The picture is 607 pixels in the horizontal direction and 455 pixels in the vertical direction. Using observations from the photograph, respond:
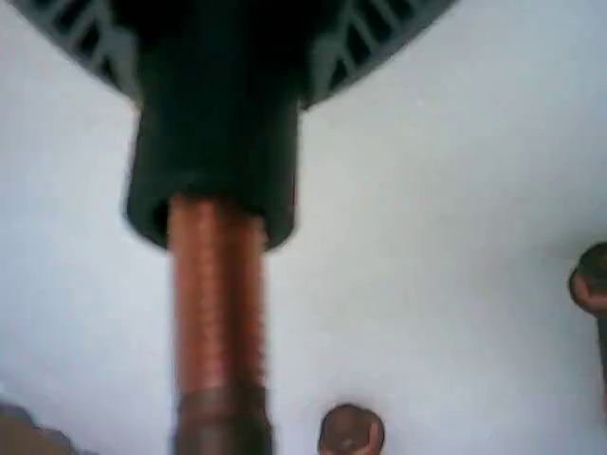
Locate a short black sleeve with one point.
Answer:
(213, 161)

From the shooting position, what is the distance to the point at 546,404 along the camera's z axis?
0.632ft

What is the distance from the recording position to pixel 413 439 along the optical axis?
189mm

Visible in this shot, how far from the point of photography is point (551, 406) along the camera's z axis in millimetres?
192

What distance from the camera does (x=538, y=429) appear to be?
0.192 m

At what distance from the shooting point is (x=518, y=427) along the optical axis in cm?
19.2
